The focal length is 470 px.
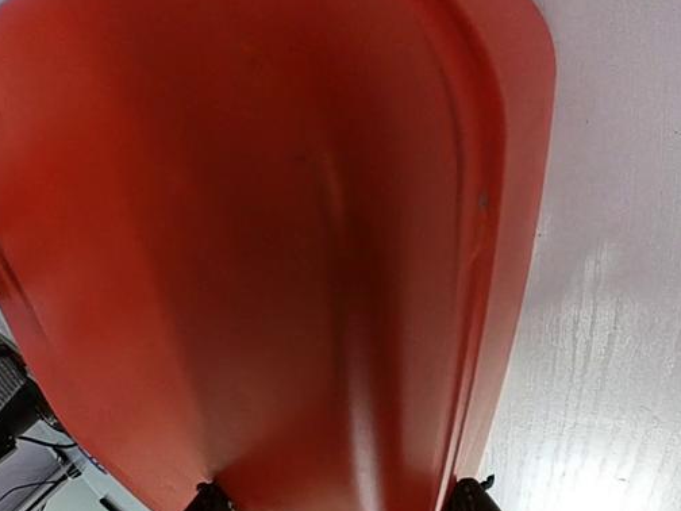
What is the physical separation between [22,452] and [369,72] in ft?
3.08

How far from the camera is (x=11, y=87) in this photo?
102 millimetres

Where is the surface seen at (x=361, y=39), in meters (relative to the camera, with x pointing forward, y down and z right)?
(0.065, -0.033, 0.003)

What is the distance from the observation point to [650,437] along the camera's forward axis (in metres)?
0.10

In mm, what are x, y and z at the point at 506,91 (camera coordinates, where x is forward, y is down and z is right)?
(73, -28, 28)

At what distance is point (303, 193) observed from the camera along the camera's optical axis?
7.3 centimetres

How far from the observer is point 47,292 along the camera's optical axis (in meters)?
0.12

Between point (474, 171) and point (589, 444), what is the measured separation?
0.315ft

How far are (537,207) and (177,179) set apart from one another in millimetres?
72

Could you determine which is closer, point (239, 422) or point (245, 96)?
point (245, 96)

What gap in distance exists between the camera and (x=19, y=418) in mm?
495

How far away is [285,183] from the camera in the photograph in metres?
0.07

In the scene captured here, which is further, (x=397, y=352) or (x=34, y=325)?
(x=34, y=325)

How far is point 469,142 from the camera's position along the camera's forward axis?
0.07 metres

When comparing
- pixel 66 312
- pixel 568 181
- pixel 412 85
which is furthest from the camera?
pixel 66 312

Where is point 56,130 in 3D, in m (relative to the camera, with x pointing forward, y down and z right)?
(0.098, -0.032, -0.071)

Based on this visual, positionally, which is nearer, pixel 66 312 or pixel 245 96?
pixel 245 96

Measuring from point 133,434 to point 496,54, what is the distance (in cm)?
13.7

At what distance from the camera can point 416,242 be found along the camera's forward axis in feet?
0.24

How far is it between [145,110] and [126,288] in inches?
1.67

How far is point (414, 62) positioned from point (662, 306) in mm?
75

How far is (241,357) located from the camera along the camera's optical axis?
88 mm

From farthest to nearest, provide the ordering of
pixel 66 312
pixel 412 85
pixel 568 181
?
pixel 66 312, pixel 568 181, pixel 412 85
